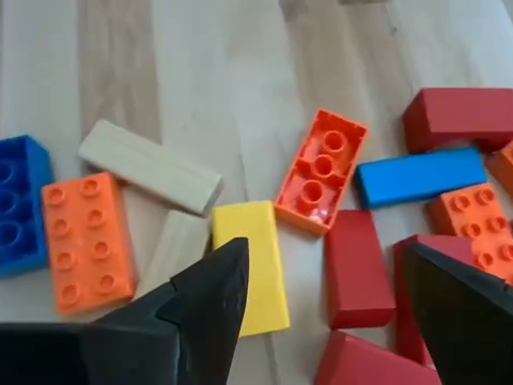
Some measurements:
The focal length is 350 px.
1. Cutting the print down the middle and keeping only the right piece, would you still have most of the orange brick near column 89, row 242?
No
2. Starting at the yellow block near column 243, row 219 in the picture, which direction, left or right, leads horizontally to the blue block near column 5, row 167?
Left
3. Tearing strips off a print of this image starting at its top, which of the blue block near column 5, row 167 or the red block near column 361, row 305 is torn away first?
The blue block
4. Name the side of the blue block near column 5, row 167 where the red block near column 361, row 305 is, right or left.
Right
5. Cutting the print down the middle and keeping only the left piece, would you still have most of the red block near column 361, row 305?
No
